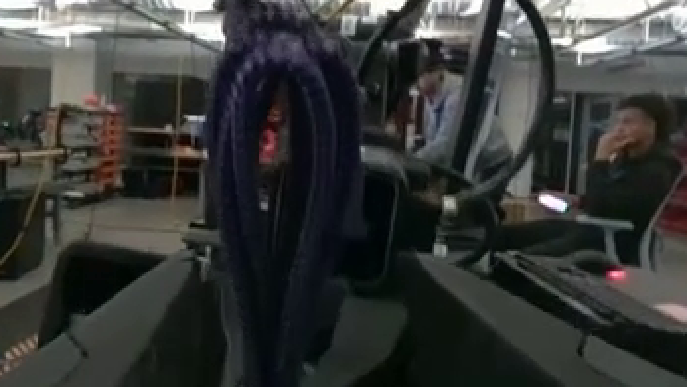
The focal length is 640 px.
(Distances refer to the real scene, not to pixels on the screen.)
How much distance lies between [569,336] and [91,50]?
614.9cm

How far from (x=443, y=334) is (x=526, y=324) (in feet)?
0.050

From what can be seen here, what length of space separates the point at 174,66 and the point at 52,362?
20.079 feet

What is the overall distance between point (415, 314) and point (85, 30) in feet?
19.980

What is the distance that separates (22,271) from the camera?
4.473 m

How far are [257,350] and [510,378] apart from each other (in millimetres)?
38

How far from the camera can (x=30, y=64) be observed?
5417mm

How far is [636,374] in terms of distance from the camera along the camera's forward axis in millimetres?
71

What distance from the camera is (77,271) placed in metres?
0.213

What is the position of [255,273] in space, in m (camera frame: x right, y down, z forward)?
(-0.013, 0.012, 0.095)

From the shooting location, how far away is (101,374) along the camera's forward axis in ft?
0.204

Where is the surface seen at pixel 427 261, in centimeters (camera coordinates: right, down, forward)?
(1.3, 1.1, 10.6)

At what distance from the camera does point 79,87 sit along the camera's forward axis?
562.9 centimetres

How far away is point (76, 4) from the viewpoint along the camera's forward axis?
214.19 inches

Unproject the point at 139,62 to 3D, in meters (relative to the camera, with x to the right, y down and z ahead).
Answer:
(-1.918, -1.231, 5.750)

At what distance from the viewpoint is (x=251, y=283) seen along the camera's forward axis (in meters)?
0.095

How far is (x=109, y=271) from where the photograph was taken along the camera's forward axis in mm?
211
